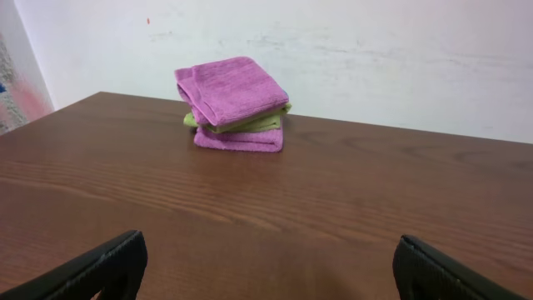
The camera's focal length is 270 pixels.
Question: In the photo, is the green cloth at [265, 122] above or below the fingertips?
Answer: above

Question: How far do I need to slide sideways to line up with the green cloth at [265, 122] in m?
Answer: 0.008 to the left

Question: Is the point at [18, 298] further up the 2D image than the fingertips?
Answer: no

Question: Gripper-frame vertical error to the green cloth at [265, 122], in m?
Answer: 0.097 down

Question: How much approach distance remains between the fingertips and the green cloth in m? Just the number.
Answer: 0.392

